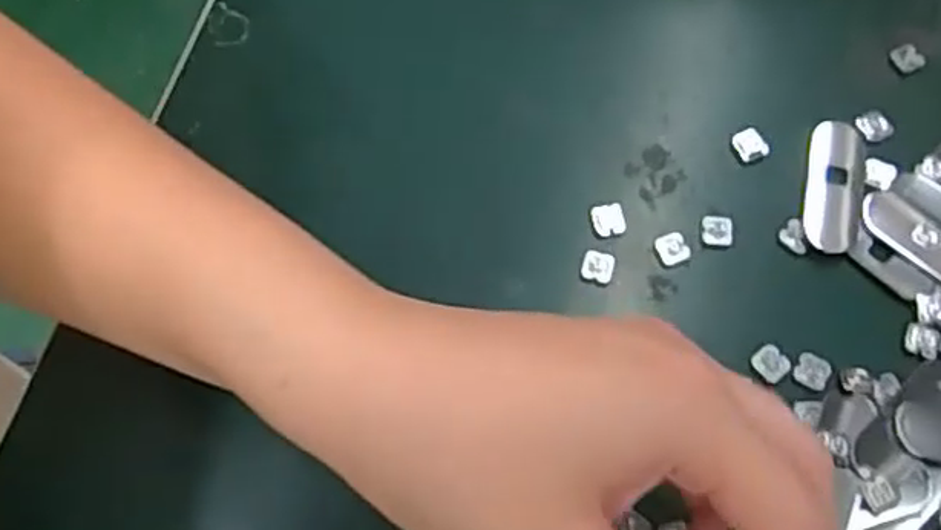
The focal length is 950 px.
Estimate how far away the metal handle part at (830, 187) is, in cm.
32.8
